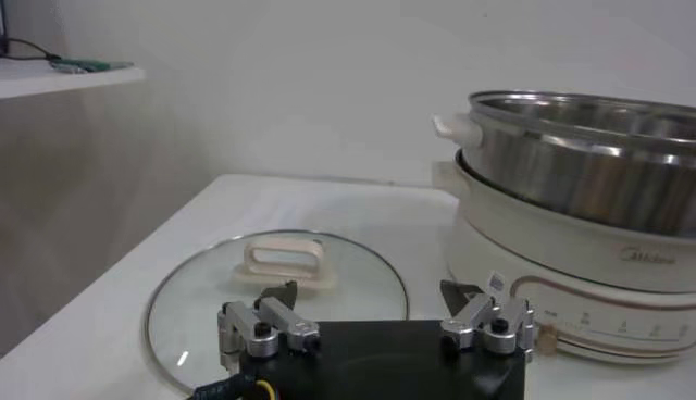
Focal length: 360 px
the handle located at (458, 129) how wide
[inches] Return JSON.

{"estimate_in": 1.8}

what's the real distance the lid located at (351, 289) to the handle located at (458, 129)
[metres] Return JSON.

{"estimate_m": 0.218}

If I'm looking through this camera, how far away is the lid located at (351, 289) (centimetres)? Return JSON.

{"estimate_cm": 42.7}

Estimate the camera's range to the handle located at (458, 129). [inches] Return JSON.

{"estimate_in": 14.5}

